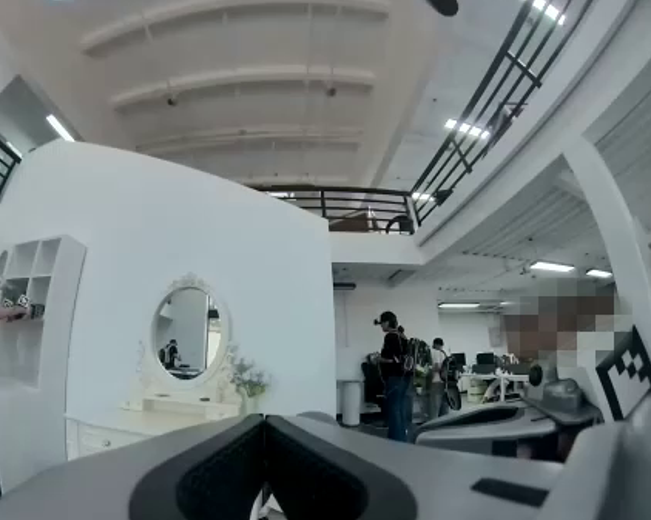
Any table in view? True or false? Answer: True.
What distance separates the spot at pixel 210,380 from the spot at pixel 337,250 in metres? Just the number. Answer: 2.66
Depth reading at the spot at pixel 296,91 in metres? Just the number. Answer: 4.54
